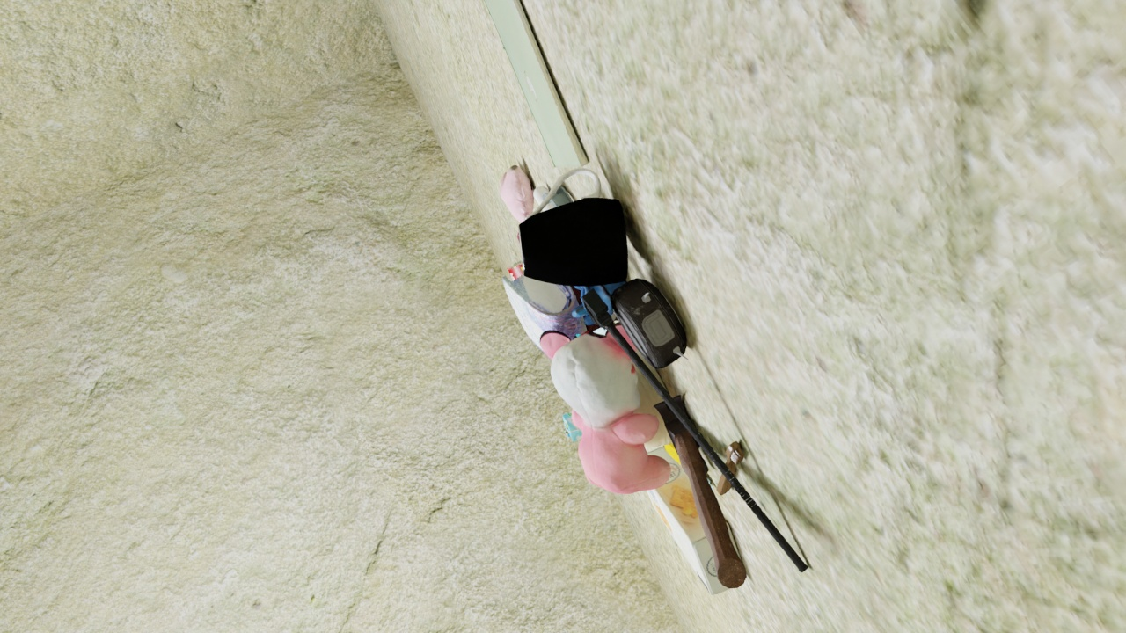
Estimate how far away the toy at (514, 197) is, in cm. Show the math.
Opposite edges: (517, 165), (517, 221)
True size across the line of sight ≈ 9.2 cm
Apparent size = 221 - 165 = 56 px
Focal length ≈ 810 px
Distance = focal length · true size / apparent size = 810 · 9.2 / 56 = 133.1 cm
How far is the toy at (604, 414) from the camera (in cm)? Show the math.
Opposite edges: (583, 334), (636, 491)
True size across the line of sight ≈ 20.3 cm
Apparent size = √((636 - 583)² + (491 - 334)²) = 166 px
Distance = focal length · true size / apparent size = 810 · 20.3 / 166 = 99.1 cm
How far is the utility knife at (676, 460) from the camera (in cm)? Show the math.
Opposite edges: (663, 446), (712, 472)
True size across the line of sight ≈ 7.4 cm
Apparent size = √((712 - 663)² + (472 - 446)²) = 55 px
Distance = focal length · true size / apparent size = 810 · 7.4 / 55 = 109.0 cm
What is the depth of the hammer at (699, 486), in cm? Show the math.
Opposite edges: (655, 405), (725, 590)
True size across the line of sight ≈ 20.1 cm
Apparent size = √((725 - 655)² + (590 - 405)²) = 198 px
Distance = focal length · true size / apparent size = 810 · 20.1 / 198 = 82.2 cm
